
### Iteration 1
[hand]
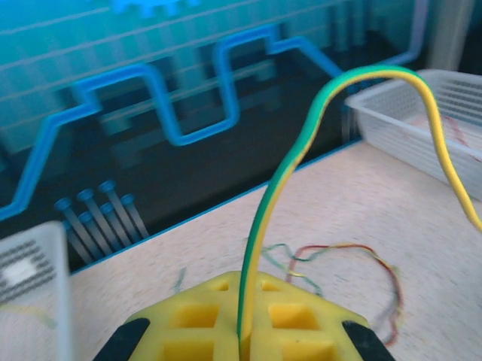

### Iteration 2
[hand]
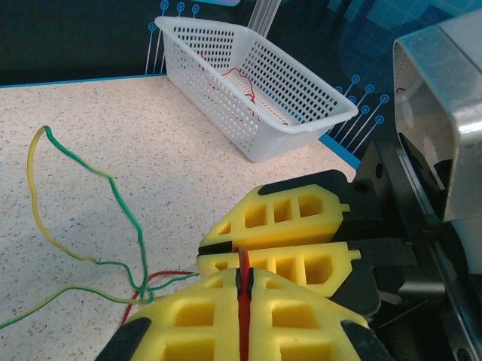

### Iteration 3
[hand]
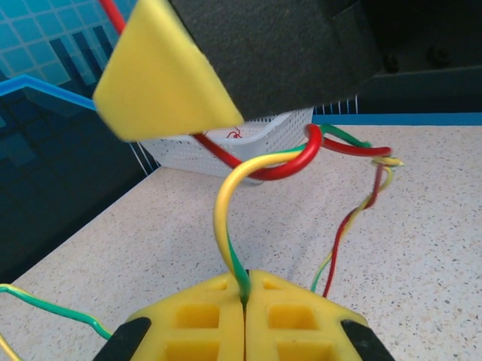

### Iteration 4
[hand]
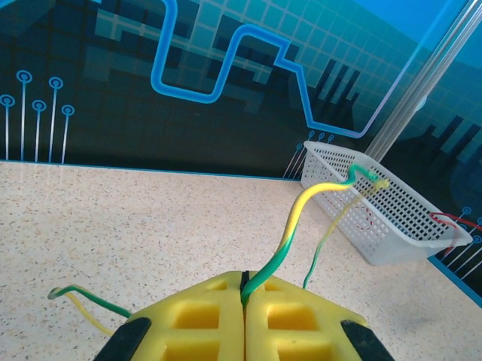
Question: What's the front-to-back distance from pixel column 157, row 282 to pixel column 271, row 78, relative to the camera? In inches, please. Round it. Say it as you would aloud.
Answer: Nine inches

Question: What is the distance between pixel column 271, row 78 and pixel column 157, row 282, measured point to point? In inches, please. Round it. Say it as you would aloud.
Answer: Seventeen inches

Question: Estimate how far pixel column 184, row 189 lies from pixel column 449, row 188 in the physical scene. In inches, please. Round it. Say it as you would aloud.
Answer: Twenty-five inches

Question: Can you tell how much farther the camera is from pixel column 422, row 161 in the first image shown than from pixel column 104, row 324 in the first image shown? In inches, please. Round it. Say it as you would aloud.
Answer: Five inches

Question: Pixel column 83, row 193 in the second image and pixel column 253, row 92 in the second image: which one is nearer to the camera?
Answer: Pixel column 83, row 193 in the second image

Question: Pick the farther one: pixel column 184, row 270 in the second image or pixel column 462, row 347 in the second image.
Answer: Pixel column 184, row 270 in the second image

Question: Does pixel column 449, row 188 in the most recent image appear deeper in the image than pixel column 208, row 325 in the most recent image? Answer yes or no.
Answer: Yes

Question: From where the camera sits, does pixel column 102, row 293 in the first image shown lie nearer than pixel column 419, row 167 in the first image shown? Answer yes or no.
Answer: Yes

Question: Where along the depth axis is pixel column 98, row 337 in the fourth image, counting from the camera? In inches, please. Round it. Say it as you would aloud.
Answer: Eleven inches

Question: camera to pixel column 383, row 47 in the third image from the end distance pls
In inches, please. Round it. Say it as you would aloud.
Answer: Twenty-two inches

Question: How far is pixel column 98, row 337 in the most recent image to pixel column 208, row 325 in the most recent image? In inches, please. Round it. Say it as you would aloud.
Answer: Eleven inches

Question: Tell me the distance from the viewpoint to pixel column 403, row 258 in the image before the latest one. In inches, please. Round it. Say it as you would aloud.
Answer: Twelve inches

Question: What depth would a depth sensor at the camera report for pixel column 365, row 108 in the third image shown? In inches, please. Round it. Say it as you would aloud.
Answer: Twenty-four inches

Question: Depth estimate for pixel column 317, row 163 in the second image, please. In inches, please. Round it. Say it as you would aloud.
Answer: Twenty-two inches

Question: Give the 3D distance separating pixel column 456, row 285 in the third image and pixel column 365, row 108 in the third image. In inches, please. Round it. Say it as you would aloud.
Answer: Seventeen inches

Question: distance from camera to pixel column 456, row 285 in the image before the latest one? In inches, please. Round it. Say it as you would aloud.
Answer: Ten inches

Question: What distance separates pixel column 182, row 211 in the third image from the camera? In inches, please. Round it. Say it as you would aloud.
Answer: Nineteen inches

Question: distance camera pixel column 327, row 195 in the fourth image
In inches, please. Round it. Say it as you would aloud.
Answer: Twenty-six inches

